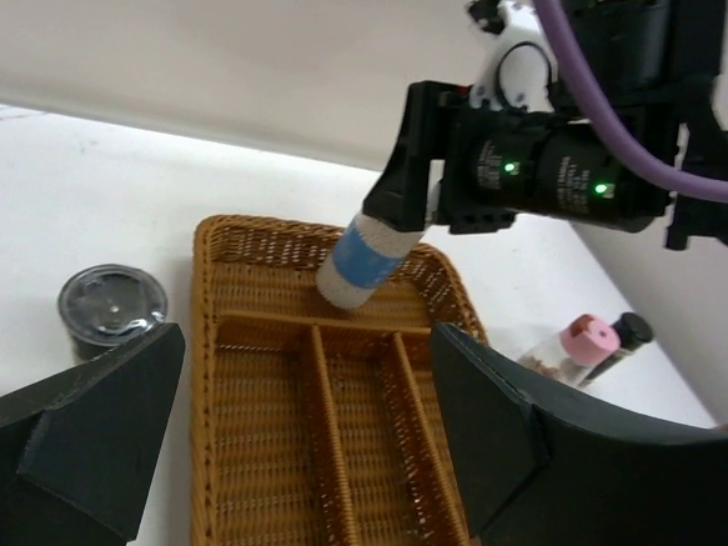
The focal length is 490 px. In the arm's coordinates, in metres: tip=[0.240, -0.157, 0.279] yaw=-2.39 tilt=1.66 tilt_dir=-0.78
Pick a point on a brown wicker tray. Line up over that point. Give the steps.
Brown wicker tray: pixel (324, 470)
Spot straight below the gripper: (185, 544)
Offset right in the image ~ 0.095 m
Offset up in the image ~ 0.067 m
Image right, in the arm's axes = (cos(yaw), sin(yaw)) = (cos(-2.39), sin(-2.39)) = (-0.731, -0.683)
Image up, in the arm's axes = (-sin(yaw), cos(yaw)) = (0.683, -0.731)
Move = offset right * image right + offset up * image up = 0.095 * (-0.731, -0.683) + 0.067 * (0.683, -0.731) = (-0.024, -0.114) m
Target = tip + move = (0.240, -0.157) + (-0.024, -0.114) = (0.216, -0.271) m
Distance to move = sqrt((-0.024)**2 + (-0.114)**2) = 0.116 m
Lined up before moving (within 0.02 m)? 0.116 >= 0.02, so no
